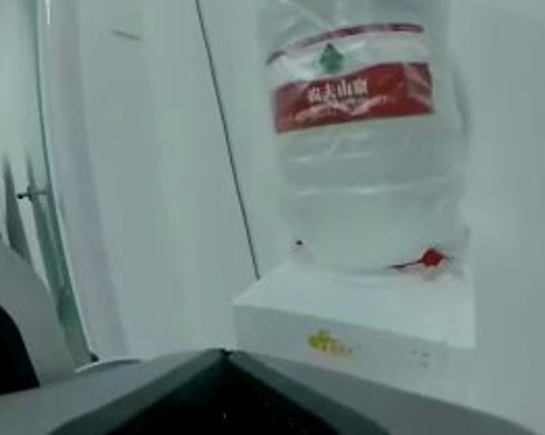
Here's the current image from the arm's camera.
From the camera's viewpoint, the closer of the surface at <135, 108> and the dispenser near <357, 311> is the dispenser near <357, 311>.
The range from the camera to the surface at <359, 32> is 11.5 inches.
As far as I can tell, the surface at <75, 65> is 24.2 inches from the camera.
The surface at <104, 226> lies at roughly 27.9 inches from the camera.
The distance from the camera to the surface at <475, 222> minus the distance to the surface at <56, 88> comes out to -4.0 inches.
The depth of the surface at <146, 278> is 31.8 inches.
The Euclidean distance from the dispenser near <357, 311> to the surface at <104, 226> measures 24.8 inches.
